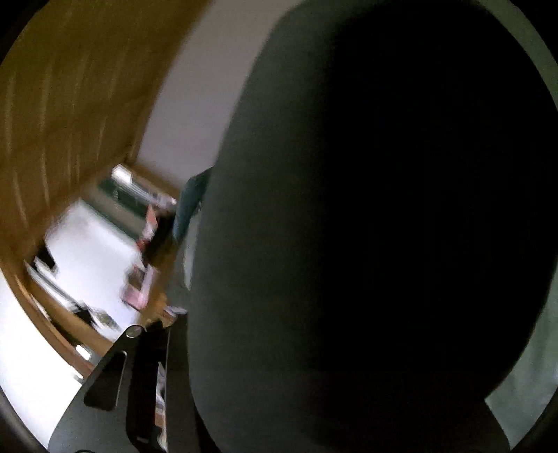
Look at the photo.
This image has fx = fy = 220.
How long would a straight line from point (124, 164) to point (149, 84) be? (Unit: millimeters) approx 650 millimeters
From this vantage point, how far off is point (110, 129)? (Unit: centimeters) Somewhere near 79.9 centimeters.
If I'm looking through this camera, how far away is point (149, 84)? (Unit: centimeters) Roughly 84.6 centimeters.
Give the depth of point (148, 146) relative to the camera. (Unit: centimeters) 118.4 centimeters or so.
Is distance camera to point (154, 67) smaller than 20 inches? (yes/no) No
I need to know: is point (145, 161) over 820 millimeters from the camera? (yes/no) Yes
